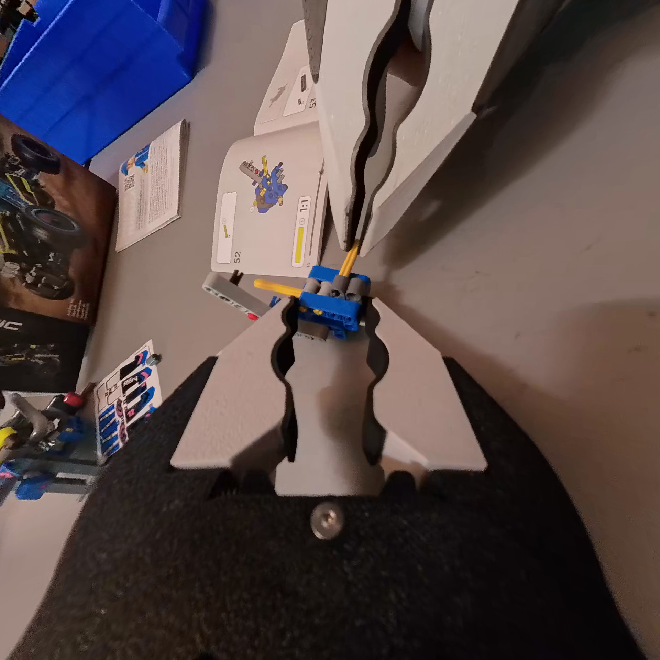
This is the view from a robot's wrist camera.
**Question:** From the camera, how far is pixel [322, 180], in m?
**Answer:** roughly 0.179 meters

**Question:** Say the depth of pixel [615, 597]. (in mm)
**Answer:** roughly 92 millimeters

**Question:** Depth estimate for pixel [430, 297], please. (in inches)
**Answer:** roughly 5.7 inches

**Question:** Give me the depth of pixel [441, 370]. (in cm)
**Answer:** roughly 8.9 centimeters

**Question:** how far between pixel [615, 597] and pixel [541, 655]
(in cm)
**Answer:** roughly 9.8 centimeters

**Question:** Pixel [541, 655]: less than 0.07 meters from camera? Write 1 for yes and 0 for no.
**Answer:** 1

